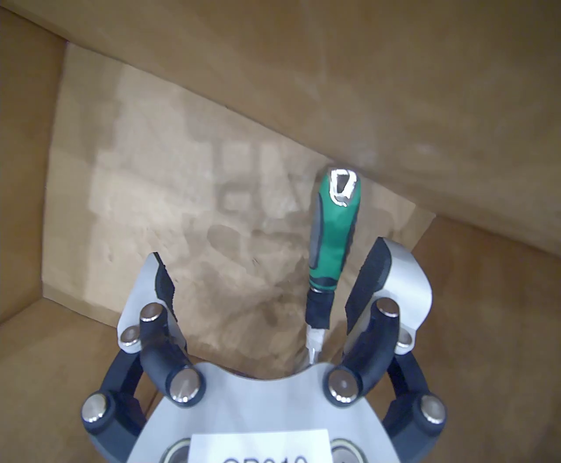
**Question:** Which is closer to the camera if you compare point column 197, row 190 and point column 410, row 361? Answer in a sentence.
**Answer:** The closer one is point column 410, row 361.

**Question:** Taking depth into account, what's the distance between point column 177, row 160 and point column 197, row 190? Measure in mm. No need to be exact. Tell me briefly.
**Answer:** ~29 mm

**Question:** What's the spatial distance between point column 147, row 106 and point column 118, row 267? Measure in mm. No need to be exact. Tell me briefly.
**Answer:** ~149 mm

**Question:** Estimate the camera's range to point column 118, row 267. Measure in mm. No need to be exact. Tell me briefly.
**Answer:** About 203 mm.

**Question:** What is the distance between the camera and point column 270, row 136? Measure in mm. No need to be exact. Tell me briefly.
**Answer:** Maybe 161 mm.

**Question:** How much distance separates the camera from point column 177, row 160? Measure in mm. No need to be exact. Answer in a sentence.
**Answer:** It's 174 mm away.

